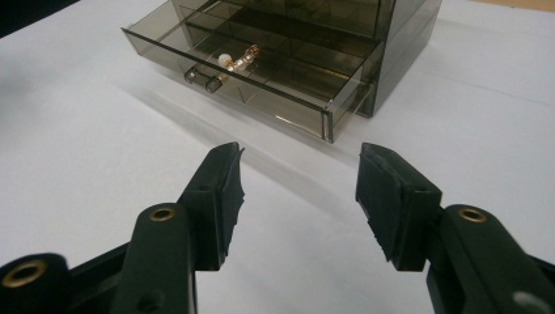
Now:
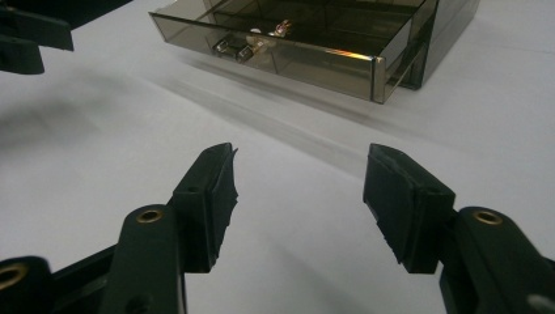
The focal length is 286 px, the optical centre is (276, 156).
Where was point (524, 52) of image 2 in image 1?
[462, 85]
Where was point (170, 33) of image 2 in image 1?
[143, 48]
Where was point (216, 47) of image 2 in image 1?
[188, 74]
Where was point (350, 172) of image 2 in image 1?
[304, 197]
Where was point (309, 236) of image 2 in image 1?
[267, 256]
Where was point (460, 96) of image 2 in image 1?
[404, 126]
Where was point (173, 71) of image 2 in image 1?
[147, 80]
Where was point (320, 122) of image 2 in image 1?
[282, 146]
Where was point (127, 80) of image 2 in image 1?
[100, 87]
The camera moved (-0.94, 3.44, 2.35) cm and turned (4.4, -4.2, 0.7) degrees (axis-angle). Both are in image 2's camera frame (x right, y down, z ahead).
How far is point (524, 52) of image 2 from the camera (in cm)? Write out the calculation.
Match in image 1: (462, 85)
Lens distortion: small
With the camera's turn undone = (462, 85) rotated by (-4.4, 4.2, -0.7) degrees = (489, 102)
Shift in y = 102 - 52 = 50 px
Pixels from centre = 102 - 156 = -54 px
Depth = (focal length * move down - pixels from centre * move ahead) / shift = (286 * 3.44 - (-54) * 2.35) / 50 = (983.84 - (-126.9)) / 50 = 1110.74 / 50 = 22.2 cm
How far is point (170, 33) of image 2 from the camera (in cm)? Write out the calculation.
Match in image 1: (143, 48)
Lens distortion: small
With the camera's turn undone = (143, 48) rotated by (-4.4, 4.2, -0.7) degrees = (170, 77)
Shift in y = 77 - 33 = 44 px
Pixels from centre = 77 - 156 = -79 px
Depth = (focal length * move down - pixels from centre * move ahead) / shift = (286 * 3.44 - (-79) * 2.35) / 44 = (983.84 - (-185.65)) / 44 = 1169.49 / 44 = 26.6 cm
